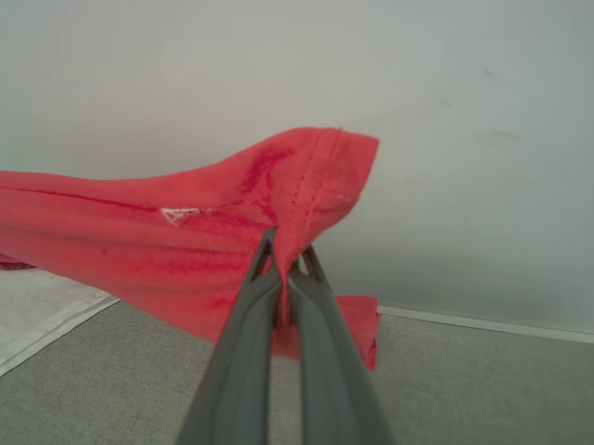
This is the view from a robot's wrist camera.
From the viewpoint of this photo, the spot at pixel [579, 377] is 8 in away.
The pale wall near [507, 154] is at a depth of 11 in.
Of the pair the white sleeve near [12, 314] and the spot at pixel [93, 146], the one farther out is the spot at pixel [93, 146].
